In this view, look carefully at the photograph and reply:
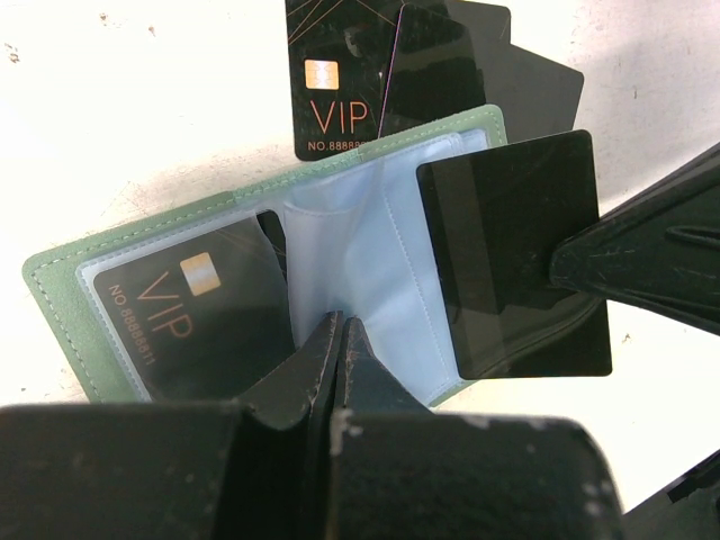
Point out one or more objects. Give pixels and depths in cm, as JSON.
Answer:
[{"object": "card holder", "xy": [68, 290], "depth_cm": 12.1}, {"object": "light-blue inner sleeve", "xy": [338, 253], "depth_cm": 14.5}]

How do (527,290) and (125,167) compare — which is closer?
(125,167)

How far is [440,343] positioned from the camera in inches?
6.50

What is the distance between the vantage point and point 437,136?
0.504 ft

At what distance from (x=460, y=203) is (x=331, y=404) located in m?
0.09

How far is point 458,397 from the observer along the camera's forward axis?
0.603 feet

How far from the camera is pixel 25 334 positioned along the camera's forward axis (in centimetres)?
12.1

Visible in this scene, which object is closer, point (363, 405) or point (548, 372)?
point (363, 405)

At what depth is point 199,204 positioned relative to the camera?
0.13 m

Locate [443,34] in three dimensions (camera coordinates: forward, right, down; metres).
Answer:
(0.153, 0.030, -0.084)

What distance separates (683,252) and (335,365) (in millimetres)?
97

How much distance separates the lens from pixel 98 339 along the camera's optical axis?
124mm

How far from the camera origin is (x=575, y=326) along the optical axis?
0.15 meters

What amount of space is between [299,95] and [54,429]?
12.5 cm

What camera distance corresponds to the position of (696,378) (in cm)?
24.9

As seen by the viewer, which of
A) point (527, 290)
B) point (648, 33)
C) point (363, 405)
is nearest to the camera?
point (363, 405)

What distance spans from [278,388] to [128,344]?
0.211ft

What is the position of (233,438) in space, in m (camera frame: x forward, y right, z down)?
(0.036, -0.010, 0.013)
